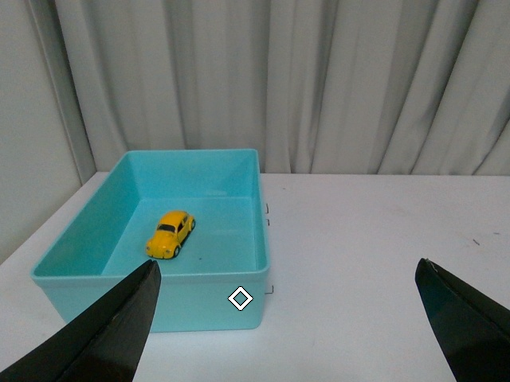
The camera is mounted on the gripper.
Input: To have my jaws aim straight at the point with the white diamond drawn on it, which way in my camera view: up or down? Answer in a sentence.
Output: Move down in the image.
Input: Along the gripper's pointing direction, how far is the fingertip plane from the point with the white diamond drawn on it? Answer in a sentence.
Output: The point with the white diamond drawn on it is 0.157 m ahead.
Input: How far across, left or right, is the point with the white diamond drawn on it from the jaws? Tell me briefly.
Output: 0.024 m to the left, more or less.
